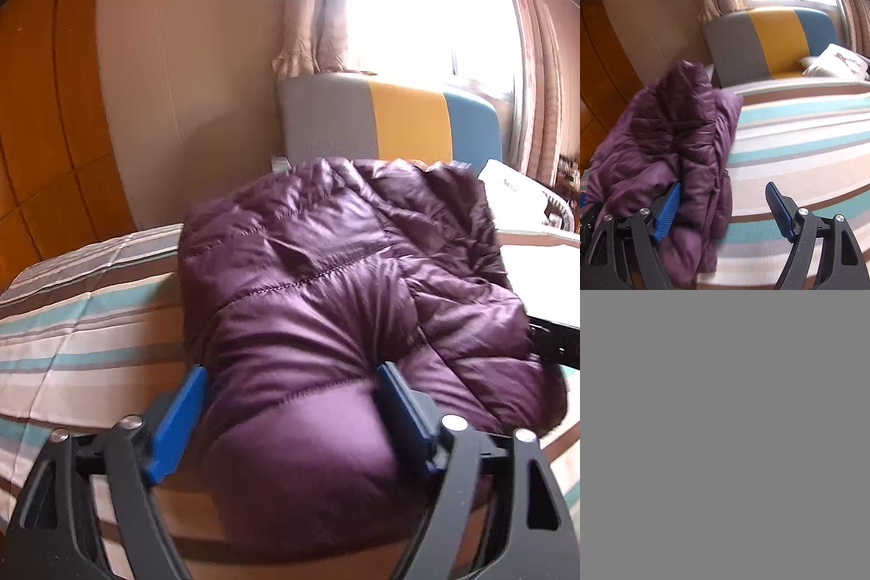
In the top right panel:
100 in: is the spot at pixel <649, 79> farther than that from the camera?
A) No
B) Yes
A)
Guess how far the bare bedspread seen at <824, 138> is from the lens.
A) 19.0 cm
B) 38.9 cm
A)
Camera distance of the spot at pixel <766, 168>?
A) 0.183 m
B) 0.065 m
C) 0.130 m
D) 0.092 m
A)
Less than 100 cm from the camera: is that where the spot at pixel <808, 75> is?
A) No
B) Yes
B)
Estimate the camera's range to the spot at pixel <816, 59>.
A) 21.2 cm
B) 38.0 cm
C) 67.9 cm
C)
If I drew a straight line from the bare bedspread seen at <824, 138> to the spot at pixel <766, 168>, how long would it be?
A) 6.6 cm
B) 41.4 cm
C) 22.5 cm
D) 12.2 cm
D)
